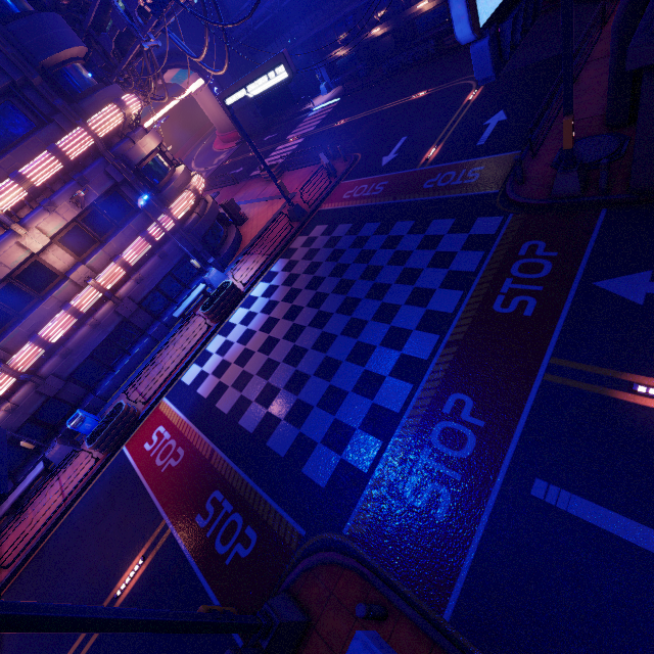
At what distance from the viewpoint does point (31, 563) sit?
1294 centimetres

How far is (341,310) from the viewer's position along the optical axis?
13078 millimetres

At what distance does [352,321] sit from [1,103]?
56.5 feet

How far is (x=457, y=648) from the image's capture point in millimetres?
5664

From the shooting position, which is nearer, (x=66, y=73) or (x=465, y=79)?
(x=66, y=73)

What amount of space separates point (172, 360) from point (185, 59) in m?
40.6

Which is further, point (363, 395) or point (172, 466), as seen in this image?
point (172, 466)

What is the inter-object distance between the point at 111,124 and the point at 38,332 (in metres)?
10.3

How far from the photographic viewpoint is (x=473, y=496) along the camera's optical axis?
7.07 metres

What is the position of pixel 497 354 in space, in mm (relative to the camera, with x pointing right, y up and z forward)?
(4561, -726, 8766)

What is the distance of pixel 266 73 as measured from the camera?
516 inches

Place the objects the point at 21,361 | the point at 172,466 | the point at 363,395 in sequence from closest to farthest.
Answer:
the point at 363,395, the point at 172,466, the point at 21,361

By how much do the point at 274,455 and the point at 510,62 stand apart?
987 inches

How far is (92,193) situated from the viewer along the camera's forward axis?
51.7 ft

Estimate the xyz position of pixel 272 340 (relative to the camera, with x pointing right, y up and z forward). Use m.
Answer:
(-2.36, -0.60, 14.12)

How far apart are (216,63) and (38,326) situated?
132 ft

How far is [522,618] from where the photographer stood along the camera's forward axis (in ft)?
18.5

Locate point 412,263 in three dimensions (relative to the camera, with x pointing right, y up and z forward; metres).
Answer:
(3.32, 2.48, 12.72)

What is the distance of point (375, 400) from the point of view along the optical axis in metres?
9.75

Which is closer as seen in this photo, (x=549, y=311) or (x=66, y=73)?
(x=549, y=311)

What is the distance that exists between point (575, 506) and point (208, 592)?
8974 millimetres

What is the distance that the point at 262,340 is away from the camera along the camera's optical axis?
1449 centimetres

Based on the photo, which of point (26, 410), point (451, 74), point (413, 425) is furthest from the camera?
point (451, 74)
